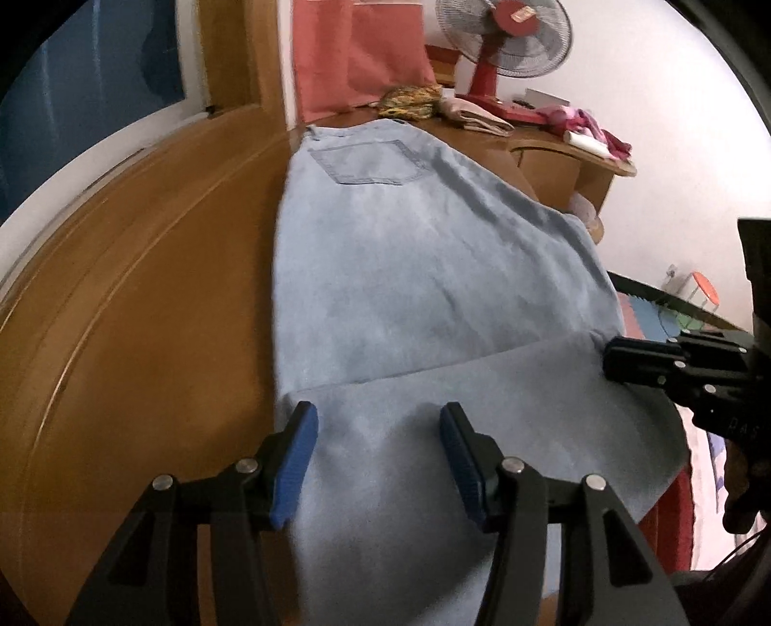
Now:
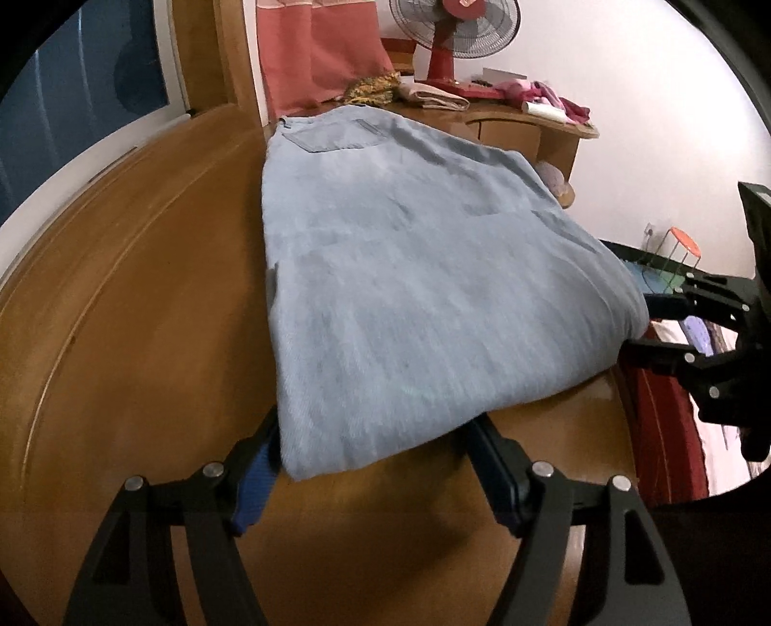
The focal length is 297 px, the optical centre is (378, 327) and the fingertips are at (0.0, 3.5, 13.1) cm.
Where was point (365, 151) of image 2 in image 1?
[403, 190]
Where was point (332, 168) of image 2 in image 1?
[363, 213]
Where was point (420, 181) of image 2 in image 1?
[468, 250]
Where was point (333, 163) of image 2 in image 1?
[365, 205]
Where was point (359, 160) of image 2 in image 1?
[396, 204]
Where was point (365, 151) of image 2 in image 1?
[403, 191]
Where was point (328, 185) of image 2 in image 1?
[357, 241]
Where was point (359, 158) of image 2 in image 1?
[396, 200]
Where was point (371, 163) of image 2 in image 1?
[410, 211]
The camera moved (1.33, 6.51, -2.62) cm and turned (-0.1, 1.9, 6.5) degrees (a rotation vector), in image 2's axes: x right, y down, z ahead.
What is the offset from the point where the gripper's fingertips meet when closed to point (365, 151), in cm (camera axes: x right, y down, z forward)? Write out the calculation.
Match in image 1: (403, 190)
Lens distortion: too large to triangulate
Estimated depth ≈ 26.3 cm
Right of the camera ≈ -1.4 cm
Down from the camera ≈ -17.9 cm
Offset = (right, down, depth) − fingertips = (-1.4, -17.9, 26.3) − (0.0, 3.5, 13.1) = (-1.4, -21.4, 13.2) cm
Between the fingers? no
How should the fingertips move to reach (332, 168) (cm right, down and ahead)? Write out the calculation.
Match in image 1: (363, 213)
Lens distortion: too large to triangulate
Estimated depth ≈ 23.6 cm
Right of the camera ≈ -4.1 cm
Down from the camera ≈ -14.2 cm
Offset = (right, down, depth) − fingertips = (-4.1, -14.2, 23.6) − (0.0, 3.5, 13.1) = (-4.1, -17.7, 10.5) cm
Between the fingers? no
